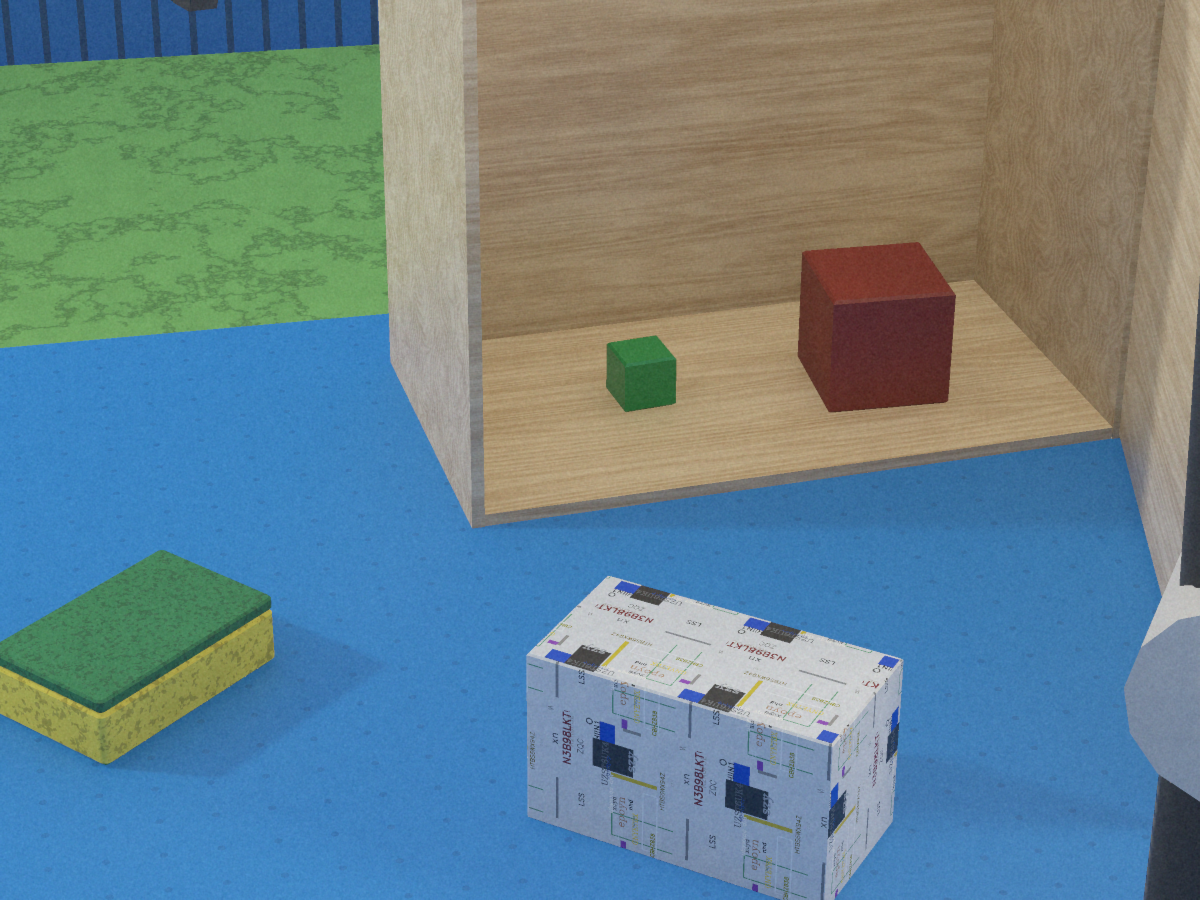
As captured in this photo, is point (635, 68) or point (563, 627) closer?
point (563, 627)

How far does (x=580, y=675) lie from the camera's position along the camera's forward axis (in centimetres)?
104.9

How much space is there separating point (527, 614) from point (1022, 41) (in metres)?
0.410

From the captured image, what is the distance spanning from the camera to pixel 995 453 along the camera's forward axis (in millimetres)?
1351

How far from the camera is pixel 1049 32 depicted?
1375 millimetres

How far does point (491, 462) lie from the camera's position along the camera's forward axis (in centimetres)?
133.0

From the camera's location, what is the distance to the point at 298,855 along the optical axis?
1072mm

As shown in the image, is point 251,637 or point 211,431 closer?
point 251,637

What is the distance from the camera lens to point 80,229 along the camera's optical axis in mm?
3581

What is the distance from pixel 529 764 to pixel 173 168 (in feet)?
9.095

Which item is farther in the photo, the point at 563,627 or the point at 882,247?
the point at 882,247

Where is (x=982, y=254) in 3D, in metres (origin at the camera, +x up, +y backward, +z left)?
(0.103, -1.493, -0.202)

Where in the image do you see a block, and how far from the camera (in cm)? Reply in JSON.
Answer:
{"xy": [641, 373], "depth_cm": 136.6}

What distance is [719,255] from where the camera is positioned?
145.8cm

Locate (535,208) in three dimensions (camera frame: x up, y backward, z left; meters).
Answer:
(0.121, -1.416, 0.032)

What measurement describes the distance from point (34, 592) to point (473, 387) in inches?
8.37

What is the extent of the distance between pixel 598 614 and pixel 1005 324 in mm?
453

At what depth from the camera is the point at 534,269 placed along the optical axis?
56.36 inches
